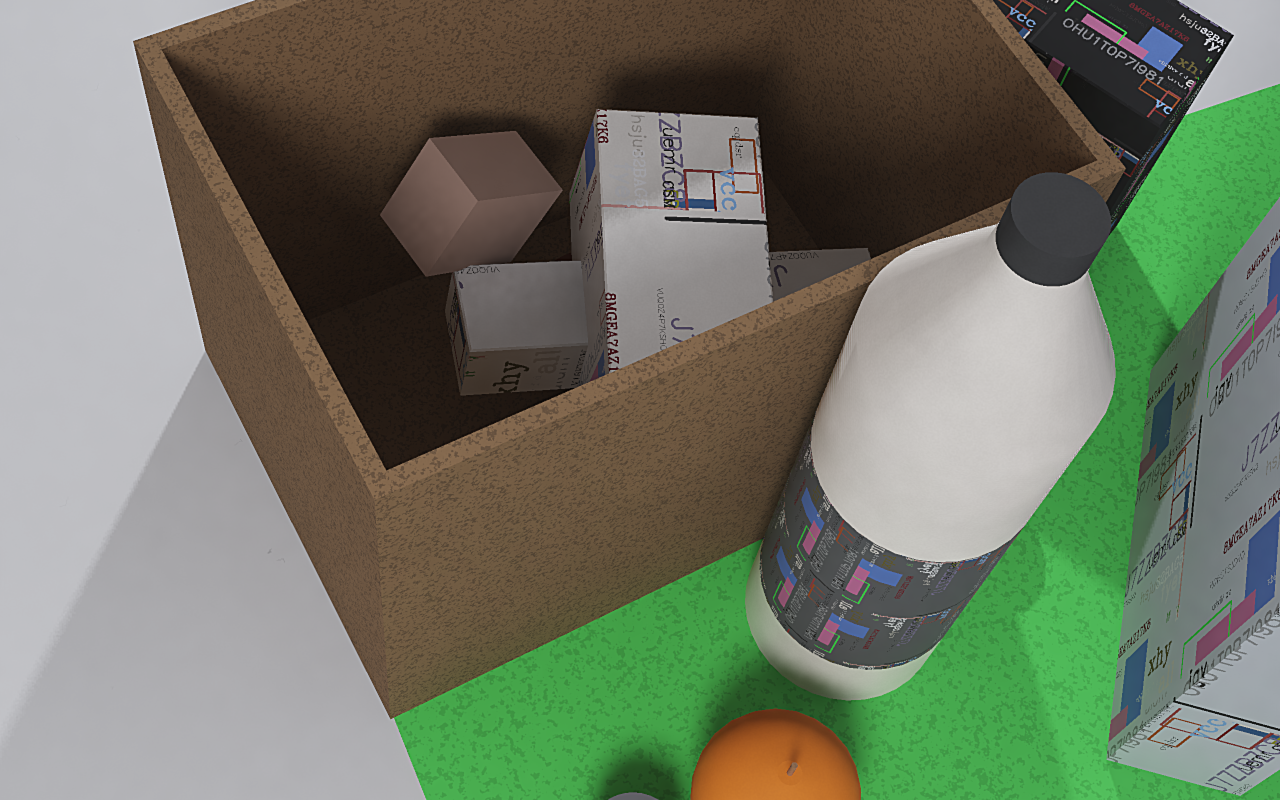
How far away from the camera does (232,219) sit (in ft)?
1.907

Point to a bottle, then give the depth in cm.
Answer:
[935, 442], 55.2 cm

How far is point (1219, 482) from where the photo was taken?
702 millimetres

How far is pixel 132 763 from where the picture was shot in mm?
711

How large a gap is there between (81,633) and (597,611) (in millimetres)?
220

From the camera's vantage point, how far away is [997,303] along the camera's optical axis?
52.3 cm

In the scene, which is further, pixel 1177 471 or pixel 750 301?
pixel 1177 471

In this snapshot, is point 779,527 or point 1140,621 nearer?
point 779,527

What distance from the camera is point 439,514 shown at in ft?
1.883

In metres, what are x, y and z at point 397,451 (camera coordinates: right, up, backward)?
(-0.111, -0.023, -0.787)

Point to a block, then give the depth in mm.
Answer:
[470, 201], 690 mm

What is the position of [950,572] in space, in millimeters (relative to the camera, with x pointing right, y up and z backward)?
(113, -63, -630)

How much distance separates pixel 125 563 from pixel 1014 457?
40.1cm

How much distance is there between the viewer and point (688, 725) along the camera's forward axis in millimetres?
743

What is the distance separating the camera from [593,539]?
672 millimetres

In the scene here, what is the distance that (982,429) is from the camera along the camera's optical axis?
0.545 m

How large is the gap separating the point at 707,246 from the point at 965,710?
238 mm

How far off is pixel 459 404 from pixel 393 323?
5.3 cm
